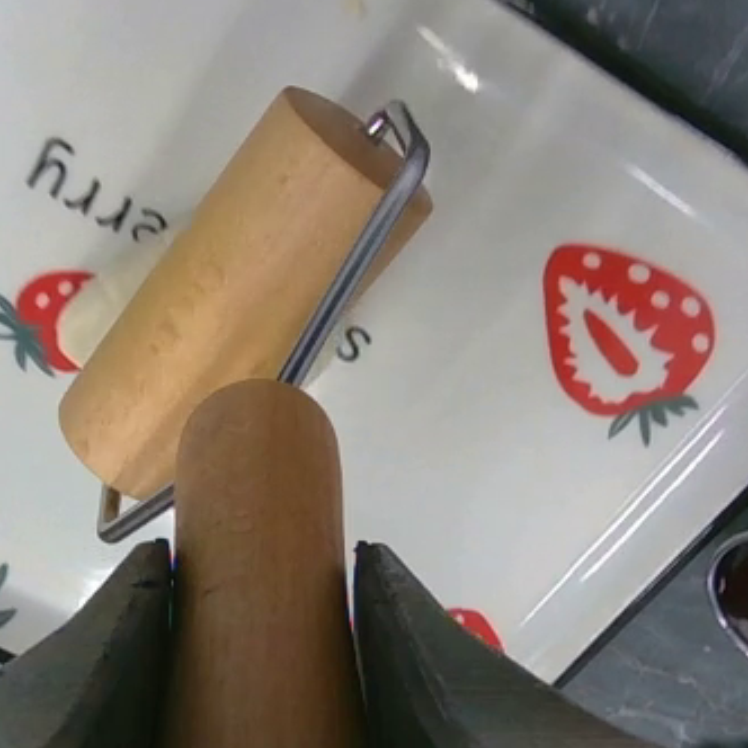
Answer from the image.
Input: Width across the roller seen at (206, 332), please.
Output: About 0.034 m.
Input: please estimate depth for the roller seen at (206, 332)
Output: About 0.205 m.
